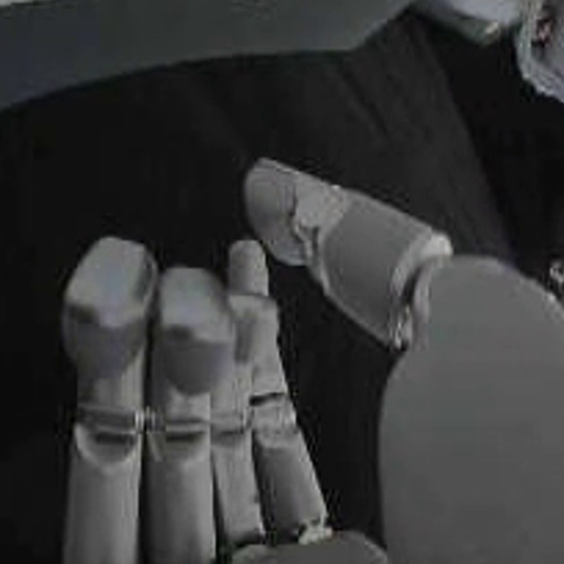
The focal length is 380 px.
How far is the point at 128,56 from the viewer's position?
1.054 feet

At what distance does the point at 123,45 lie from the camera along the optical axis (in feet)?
0.983

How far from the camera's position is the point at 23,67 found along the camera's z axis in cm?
22.9

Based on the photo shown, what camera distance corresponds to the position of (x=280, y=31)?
0.500 m

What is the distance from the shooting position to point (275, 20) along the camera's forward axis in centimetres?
45.6
